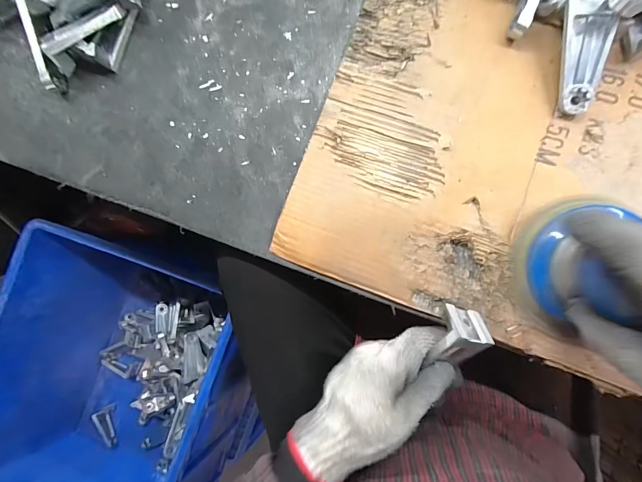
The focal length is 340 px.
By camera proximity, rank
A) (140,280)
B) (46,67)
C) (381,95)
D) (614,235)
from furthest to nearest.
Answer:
(140,280) > (46,67) > (381,95) > (614,235)

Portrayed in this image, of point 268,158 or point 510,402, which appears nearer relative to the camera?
point 268,158

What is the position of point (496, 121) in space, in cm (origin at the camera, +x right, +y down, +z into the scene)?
(17.1, -11.6, 32.1)

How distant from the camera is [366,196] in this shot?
336 mm

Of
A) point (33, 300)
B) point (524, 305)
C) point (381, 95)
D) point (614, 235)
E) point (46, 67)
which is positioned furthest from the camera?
point (33, 300)

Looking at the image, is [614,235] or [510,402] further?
[510,402]

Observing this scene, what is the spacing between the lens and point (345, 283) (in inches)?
13.23

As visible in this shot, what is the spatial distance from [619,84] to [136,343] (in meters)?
0.982

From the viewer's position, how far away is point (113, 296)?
2.839 ft

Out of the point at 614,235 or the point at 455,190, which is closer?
the point at 614,235

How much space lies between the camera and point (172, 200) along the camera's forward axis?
382 millimetres

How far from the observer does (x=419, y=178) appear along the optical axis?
32.9 cm

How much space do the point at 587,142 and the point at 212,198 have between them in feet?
1.217

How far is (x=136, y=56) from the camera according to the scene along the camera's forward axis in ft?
1.338

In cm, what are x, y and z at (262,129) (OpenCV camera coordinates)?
(-6.0, -11.8, 37.1)

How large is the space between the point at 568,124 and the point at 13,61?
2.077 ft

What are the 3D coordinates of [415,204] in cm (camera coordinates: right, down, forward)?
(9.3, -3.6, 32.6)

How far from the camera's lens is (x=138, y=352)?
0.858 meters

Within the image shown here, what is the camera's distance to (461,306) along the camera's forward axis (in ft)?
1.028

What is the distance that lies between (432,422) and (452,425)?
21mm

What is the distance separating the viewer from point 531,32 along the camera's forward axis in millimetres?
319

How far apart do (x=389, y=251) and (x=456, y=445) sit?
201 mm

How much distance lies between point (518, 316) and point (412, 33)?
297mm
